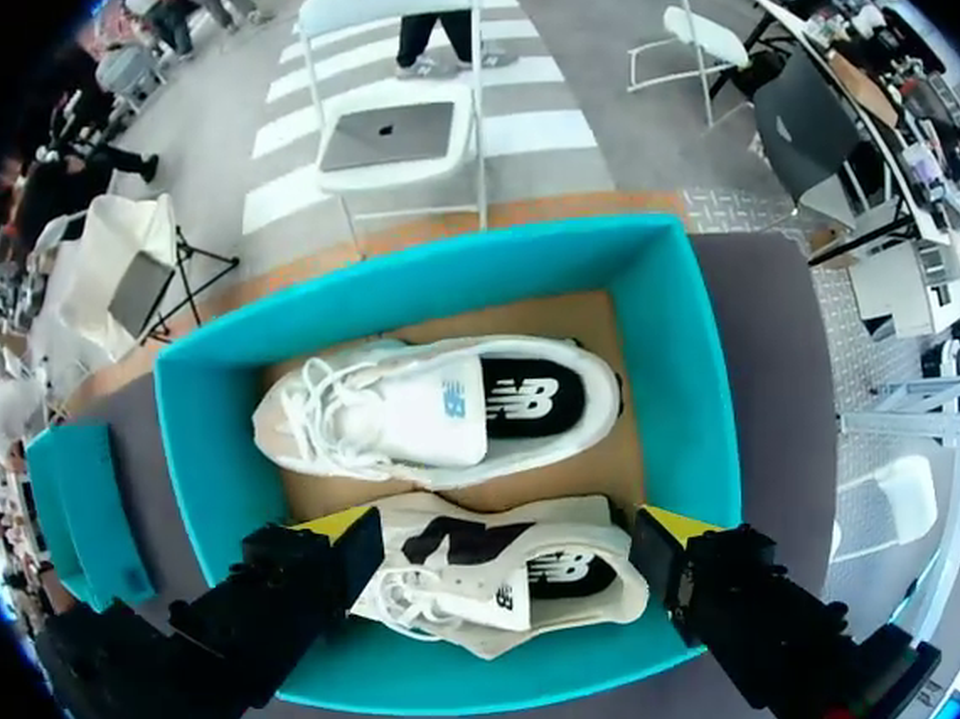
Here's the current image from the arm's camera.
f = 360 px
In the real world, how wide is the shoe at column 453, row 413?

Somewhere near 8.8cm.

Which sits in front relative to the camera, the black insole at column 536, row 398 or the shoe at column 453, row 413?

That's the shoe.

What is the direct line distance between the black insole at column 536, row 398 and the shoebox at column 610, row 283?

About 12.6cm apart.

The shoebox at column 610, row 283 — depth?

Depth: 29.5cm.

